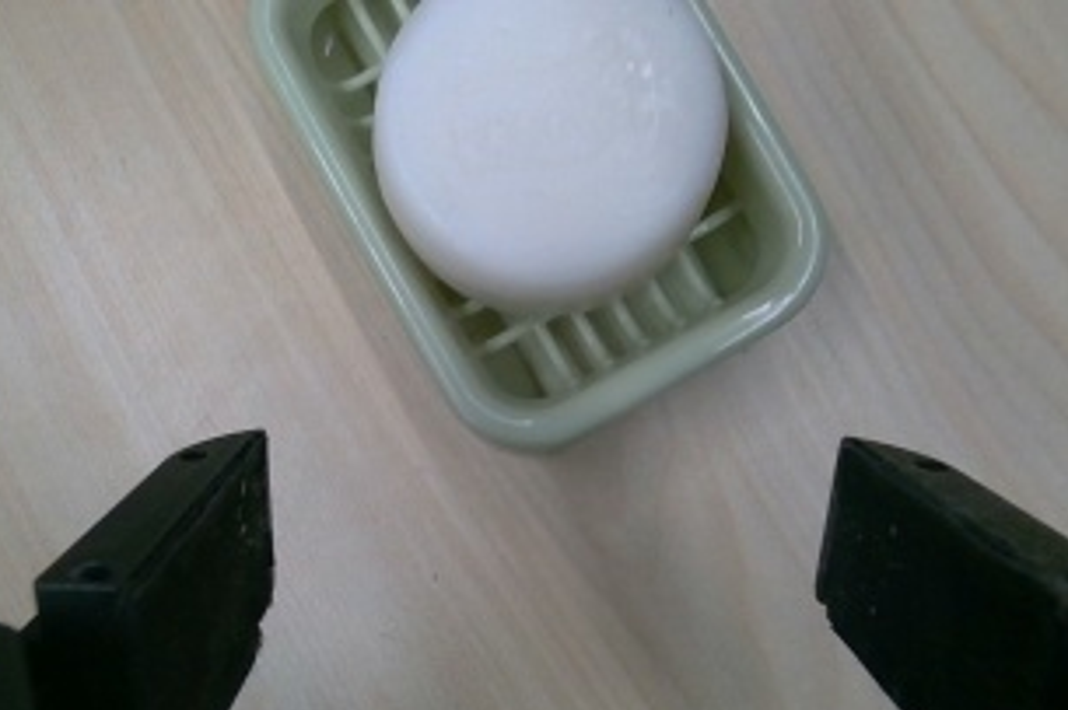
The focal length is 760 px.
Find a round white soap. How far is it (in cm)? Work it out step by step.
Location: (551, 96)
Endpoints: (376, 155), (719, 155)
Size in pixels = 719 - 376 = 343 px
True size ~ 6.1 cm
Distance = focal length * true size / size in pixels = 760 * 6.1 / 343 = 13.5 cm
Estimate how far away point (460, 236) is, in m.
0.14
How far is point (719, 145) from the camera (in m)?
0.13
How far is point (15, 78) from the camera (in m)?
0.20
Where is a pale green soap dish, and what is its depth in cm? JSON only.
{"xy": [541, 375], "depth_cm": 16.8}
